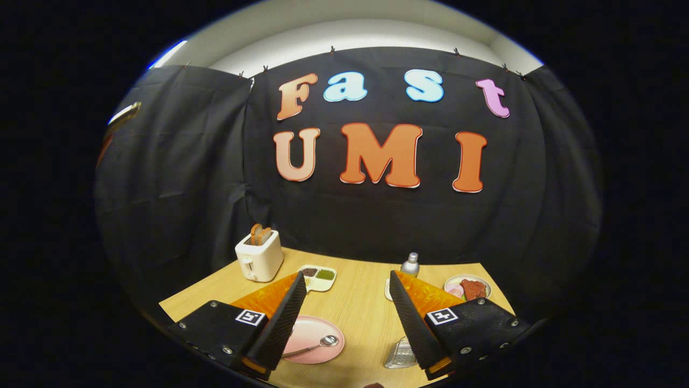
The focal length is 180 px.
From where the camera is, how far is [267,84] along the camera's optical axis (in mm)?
803

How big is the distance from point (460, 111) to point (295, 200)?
938mm

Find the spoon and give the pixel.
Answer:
(315, 344)

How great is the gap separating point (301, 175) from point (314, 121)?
0.312 metres

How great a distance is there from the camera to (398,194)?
718mm

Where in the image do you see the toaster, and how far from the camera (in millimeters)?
[259, 257], 516 millimeters

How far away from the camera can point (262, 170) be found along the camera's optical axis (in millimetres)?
934

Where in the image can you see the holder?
(400, 355)

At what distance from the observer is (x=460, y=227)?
659 mm

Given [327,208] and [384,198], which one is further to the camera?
[327,208]

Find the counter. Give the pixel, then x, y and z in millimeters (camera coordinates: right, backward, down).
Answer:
(356, 302), at (22, -483, 373)

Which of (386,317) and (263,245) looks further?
(263,245)

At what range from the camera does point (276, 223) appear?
983 mm

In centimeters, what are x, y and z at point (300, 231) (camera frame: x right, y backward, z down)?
(-27.1, -93.5, 19.5)

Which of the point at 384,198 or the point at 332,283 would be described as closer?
the point at 332,283

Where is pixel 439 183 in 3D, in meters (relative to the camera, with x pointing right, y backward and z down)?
(0.368, -0.651, -0.083)

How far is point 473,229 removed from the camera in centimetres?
64.0

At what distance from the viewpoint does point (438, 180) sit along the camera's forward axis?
64.8 centimetres

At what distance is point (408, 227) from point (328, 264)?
1.311 ft

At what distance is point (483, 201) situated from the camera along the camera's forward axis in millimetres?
602

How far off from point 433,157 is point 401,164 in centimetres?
13.5
